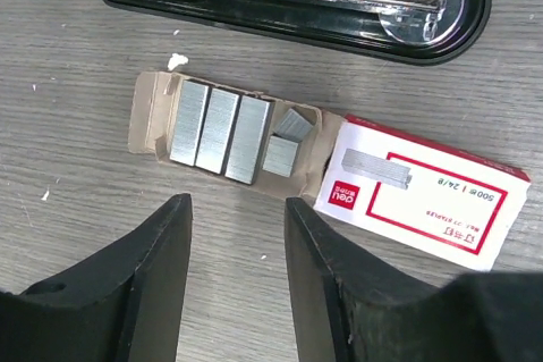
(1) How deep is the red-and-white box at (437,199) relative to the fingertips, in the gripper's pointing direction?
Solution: I'd say 1.0 centimetres.
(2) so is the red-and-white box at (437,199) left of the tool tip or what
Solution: No
